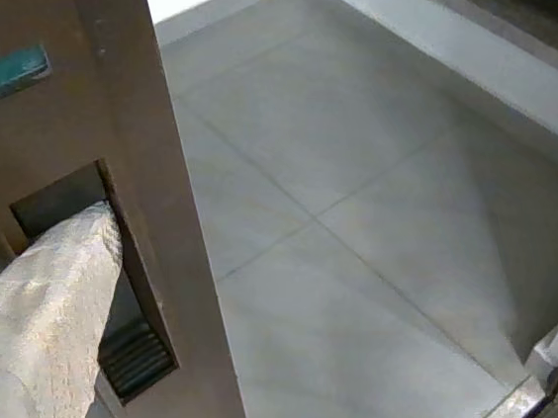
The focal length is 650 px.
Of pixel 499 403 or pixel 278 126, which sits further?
pixel 278 126

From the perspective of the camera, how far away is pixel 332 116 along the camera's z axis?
179.9 cm

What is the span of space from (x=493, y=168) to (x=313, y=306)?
61.4 cm

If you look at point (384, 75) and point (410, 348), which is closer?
point (410, 348)

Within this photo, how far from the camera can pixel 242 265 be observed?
151.0 cm

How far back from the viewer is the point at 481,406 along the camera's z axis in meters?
1.266

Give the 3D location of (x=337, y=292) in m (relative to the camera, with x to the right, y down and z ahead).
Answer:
(0.136, 0.192, 1.451)

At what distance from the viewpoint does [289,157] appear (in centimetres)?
171.2

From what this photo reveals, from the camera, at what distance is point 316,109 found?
1818 mm

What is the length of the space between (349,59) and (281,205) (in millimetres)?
581

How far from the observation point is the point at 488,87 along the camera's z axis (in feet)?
5.603

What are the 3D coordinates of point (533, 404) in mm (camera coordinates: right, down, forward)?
(509, 391, 1233)

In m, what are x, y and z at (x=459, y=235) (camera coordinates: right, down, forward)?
(0.436, 0.065, 1.527)

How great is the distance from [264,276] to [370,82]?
2.340 ft

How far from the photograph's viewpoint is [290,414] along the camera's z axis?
1281 mm

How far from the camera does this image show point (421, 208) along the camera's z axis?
5.199 feet

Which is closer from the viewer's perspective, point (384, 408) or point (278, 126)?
point (384, 408)

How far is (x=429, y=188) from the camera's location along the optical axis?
1622 mm

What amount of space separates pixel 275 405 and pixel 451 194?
27.40 inches

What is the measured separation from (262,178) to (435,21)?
25.06 inches

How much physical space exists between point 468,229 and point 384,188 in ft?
0.777
